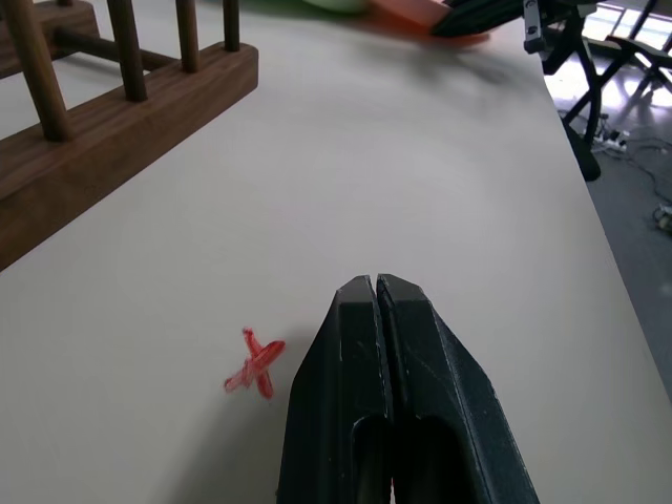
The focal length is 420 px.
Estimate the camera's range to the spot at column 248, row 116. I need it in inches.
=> Somewhere near 8.8 in.
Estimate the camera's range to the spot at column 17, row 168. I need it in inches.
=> Somewhere near 5.1 in.
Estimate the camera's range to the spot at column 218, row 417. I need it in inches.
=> Somewhere near 4.1 in.
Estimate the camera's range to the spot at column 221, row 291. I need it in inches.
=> Somewhere near 5.3 in.
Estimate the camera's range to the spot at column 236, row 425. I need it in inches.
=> Somewhere near 4.1 in.
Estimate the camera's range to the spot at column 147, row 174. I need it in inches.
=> Somewhere near 6.9 in.
